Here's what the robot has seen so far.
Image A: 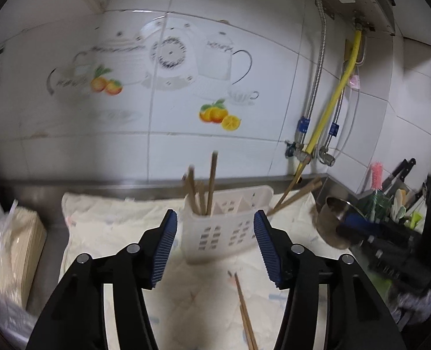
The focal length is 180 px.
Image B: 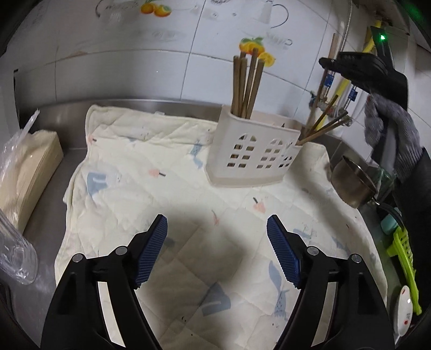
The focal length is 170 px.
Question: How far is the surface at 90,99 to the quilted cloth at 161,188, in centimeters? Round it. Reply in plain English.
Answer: Estimated: 26 centimeters.

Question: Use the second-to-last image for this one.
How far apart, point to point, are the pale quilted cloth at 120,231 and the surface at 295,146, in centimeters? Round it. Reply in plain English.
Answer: Roughly 50 centimeters in a straight line.

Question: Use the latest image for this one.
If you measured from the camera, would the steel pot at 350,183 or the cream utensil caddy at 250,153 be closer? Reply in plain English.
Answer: Looks like the cream utensil caddy.

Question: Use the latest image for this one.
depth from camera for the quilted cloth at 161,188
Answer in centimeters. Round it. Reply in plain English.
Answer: The depth is 28 centimeters.

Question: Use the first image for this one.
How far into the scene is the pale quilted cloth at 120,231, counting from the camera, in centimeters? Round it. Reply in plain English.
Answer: It's 35 centimeters away.

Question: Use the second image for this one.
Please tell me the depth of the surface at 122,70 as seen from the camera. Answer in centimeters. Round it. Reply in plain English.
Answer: Depth: 26 centimeters.

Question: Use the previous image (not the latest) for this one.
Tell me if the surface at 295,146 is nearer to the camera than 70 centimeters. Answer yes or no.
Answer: Yes.

